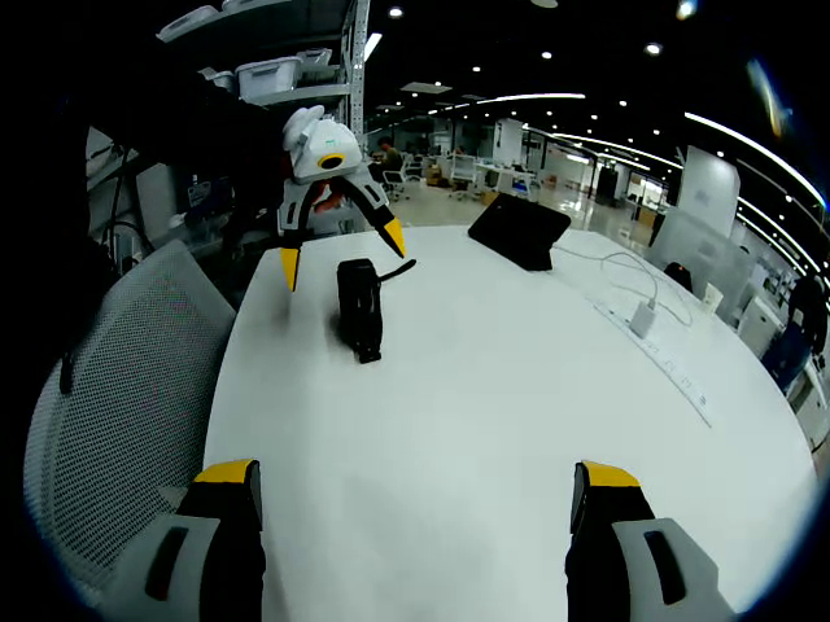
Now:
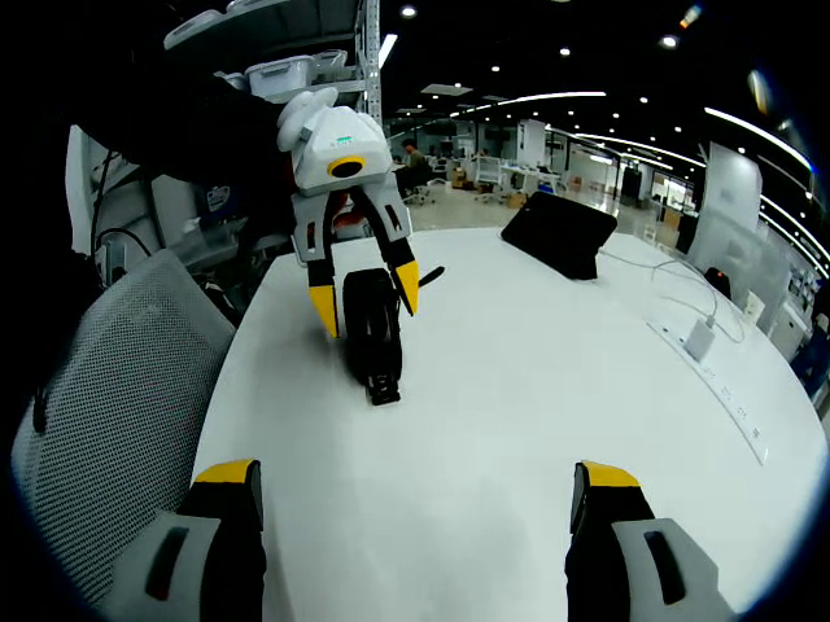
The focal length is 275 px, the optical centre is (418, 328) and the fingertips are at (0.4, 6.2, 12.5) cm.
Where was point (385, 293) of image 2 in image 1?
[371, 278]
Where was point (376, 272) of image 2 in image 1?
[363, 261]
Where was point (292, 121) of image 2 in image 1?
[293, 130]
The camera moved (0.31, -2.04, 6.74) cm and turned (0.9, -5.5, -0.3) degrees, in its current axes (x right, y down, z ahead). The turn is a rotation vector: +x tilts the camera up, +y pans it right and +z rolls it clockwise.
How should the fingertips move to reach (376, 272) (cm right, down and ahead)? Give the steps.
Match in image 1: (363, 261)
Lens distortion: too large to triangulate
Depth by eye ≈ 23.9 cm
Right of the camera = (x − centre x) × depth / focal length = (376 − 418) × 23.9 / 275 = -3.7 cm
Down from the camera = (y − centre y) × depth / focal length = (272 − 328) × 23.9 / 275 = -4.9 cm
Offset = (right, down, depth) − fingertips = (-3.7, -4.9, 23.9) − (0.4, 6.2, 12.5) = (-4.1, -11.1, 11.4) cm
Between the fingers? no
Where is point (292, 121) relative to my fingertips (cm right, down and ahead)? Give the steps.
Match in image 1: (293, 130)
Lens distortion: too large to triangulate
Depth by eye ≈ 14.3 cm
Right of the camera ≈ -9.2 cm
Down from the camera ≈ -15.3 cm
Offset = (right, down, depth) − fingertips = (-9.2, -15.3, 14.3) − (0.4, 6.2, 12.5) = (-9.6, -21.5, 1.8) cm
Between the fingers? no
